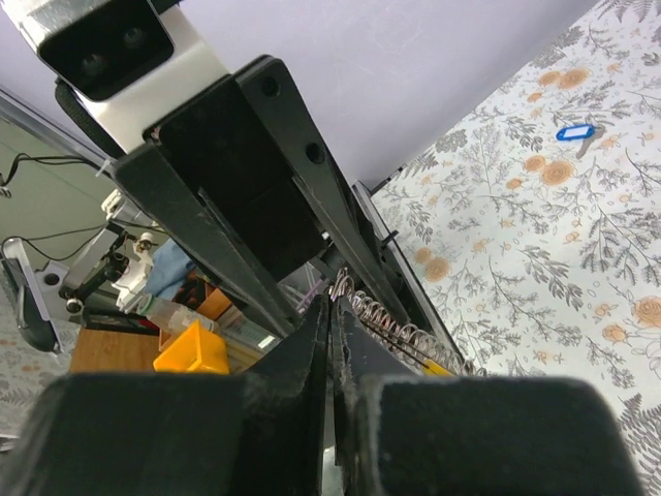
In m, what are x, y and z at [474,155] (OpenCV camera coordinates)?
(0.227, -0.157, 0.653)

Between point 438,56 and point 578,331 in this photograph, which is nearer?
point 578,331

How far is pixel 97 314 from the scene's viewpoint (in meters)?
1.589

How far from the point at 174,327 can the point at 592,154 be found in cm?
78.7

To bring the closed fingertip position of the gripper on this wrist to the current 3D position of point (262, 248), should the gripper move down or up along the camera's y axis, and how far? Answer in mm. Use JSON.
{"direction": "up", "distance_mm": 21}

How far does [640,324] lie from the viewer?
0.378 metres

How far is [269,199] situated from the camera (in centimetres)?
19.9

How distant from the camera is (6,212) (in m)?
2.189

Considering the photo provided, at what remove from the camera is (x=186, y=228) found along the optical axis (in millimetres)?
165

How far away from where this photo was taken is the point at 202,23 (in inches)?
24.19

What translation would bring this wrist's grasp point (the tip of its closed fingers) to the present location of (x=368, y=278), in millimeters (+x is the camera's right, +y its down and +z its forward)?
(15, -8, 16)

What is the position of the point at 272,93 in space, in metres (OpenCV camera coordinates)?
(-0.026, -0.066, 0.168)

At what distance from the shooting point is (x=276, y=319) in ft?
0.533

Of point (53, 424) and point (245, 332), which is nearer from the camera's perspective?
point (53, 424)

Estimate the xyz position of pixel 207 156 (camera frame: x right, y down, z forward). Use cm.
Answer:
(-5.6, -4.2, 17.8)

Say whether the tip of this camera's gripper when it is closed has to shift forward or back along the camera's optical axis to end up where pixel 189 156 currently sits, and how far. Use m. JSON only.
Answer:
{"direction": "forward", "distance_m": 0.026}

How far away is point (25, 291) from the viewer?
1.841ft

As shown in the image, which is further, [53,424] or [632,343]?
[632,343]

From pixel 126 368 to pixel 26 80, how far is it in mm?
1931

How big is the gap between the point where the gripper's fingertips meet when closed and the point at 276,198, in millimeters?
73

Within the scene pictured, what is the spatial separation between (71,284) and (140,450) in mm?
877

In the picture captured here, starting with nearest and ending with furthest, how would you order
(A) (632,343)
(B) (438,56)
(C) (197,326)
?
1. (A) (632,343)
2. (B) (438,56)
3. (C) (197,326)

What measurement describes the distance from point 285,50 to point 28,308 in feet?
1.801

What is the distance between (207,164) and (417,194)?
1.820 ft

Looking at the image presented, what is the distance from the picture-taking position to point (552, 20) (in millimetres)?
719

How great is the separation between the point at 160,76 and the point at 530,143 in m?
0.562

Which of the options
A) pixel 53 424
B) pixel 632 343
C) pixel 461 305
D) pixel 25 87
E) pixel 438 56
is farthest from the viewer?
pixel 438 56
